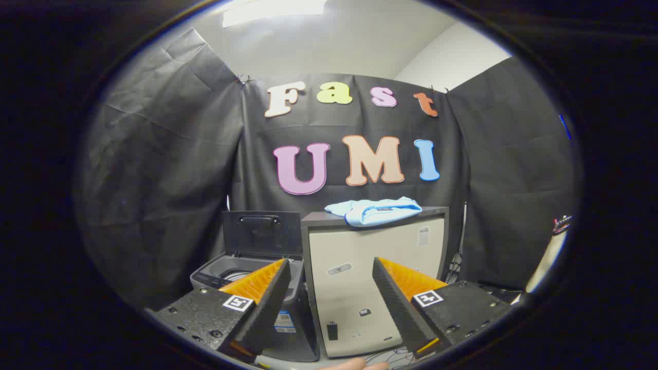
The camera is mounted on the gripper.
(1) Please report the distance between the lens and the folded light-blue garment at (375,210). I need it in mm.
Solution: I'd say 363 mm.
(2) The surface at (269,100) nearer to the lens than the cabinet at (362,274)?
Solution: no
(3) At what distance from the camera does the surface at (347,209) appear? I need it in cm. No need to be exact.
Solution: Roughly 42 cm.
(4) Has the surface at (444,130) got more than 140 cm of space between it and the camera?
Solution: no
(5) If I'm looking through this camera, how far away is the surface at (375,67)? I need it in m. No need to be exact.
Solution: 1.45 m from the camera.
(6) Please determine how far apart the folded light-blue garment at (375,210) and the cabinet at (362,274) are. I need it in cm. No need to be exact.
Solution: Approximately 17 cm.
